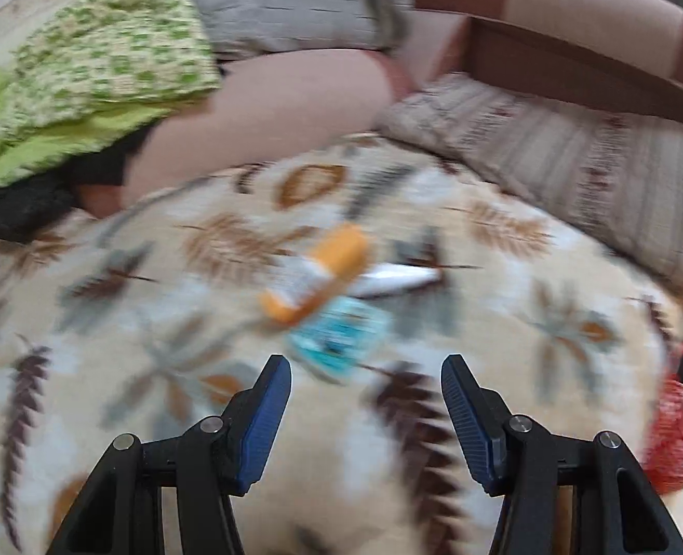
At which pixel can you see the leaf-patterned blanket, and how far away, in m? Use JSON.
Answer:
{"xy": [171, 297], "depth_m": 0.303}

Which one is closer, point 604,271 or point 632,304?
point 632,304

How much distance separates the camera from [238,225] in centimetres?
40.2

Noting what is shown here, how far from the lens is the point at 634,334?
0.843ft

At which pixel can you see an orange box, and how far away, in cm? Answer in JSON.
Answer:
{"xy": [316, 271], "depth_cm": 25.9}

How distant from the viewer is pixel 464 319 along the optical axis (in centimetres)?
29.5

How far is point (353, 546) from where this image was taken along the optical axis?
148mm

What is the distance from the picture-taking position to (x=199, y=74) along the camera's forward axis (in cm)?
42.5

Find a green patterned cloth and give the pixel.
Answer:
(99, 52)

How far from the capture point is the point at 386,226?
0.408 m

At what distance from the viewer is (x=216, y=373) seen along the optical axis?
247 millimetres

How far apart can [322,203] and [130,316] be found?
0.293m

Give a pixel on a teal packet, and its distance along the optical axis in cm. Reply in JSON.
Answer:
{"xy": [339, 335], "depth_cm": 26.3}

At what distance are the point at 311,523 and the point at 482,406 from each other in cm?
15.8

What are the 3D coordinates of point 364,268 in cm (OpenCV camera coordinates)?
(2.1, -0.8, 29.4)

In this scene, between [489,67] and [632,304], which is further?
[489,67]

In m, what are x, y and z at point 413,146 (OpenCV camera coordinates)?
(0.148, -0.277, 0.624)

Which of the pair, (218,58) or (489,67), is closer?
(218,58)

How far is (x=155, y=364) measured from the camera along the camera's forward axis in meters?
0.244

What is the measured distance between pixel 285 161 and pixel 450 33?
57.2 cm

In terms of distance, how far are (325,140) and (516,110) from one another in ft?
1.414

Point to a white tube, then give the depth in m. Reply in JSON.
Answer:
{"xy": [394, 281], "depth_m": 0.317}
